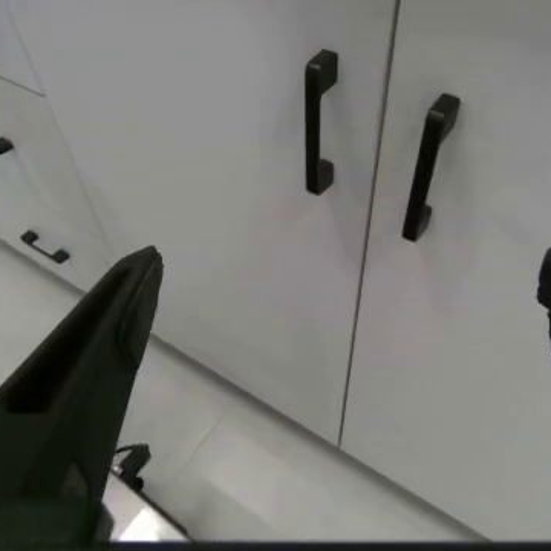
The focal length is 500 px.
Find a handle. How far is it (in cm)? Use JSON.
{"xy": [441, 115], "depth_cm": 27.0}
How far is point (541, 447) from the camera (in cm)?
44.5
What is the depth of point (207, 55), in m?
0.35
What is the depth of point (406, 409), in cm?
53.8
